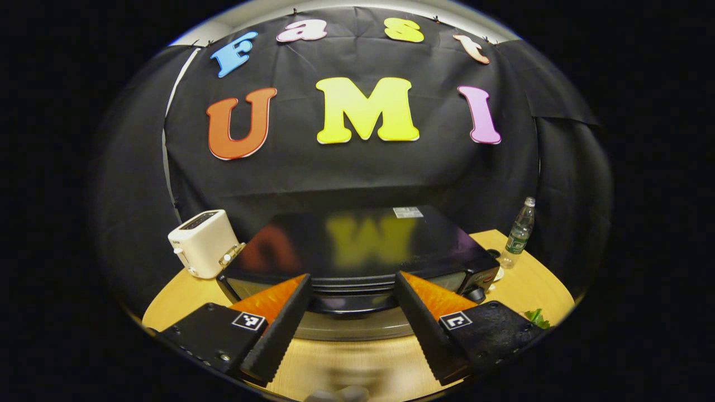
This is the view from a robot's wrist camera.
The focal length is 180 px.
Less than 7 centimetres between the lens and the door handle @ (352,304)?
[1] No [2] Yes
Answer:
[1] No
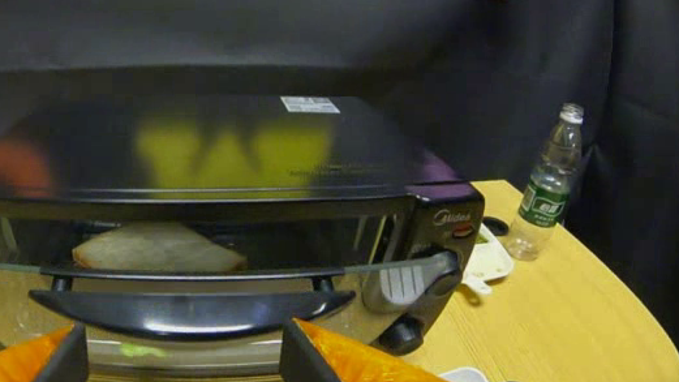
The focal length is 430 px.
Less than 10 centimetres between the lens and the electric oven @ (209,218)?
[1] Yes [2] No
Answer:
[2] No
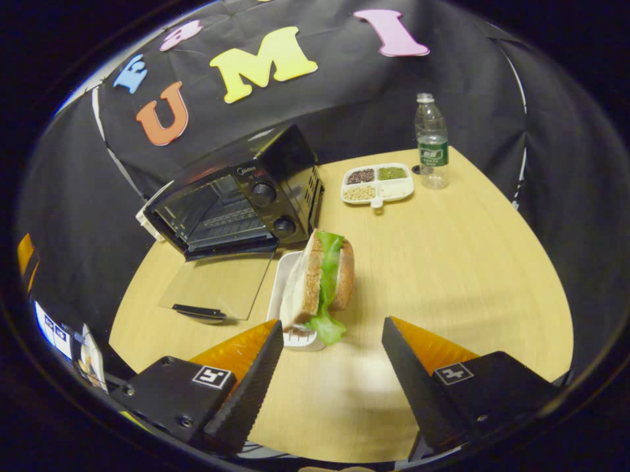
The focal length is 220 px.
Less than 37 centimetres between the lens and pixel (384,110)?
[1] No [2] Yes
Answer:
[1] No
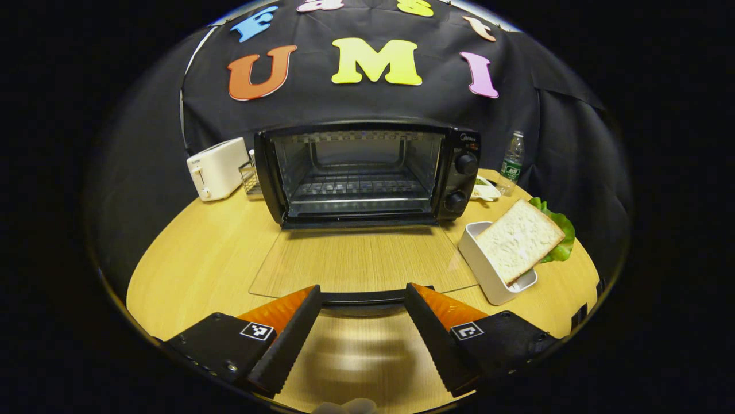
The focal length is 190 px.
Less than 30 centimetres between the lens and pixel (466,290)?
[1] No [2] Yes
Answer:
[2] Yes
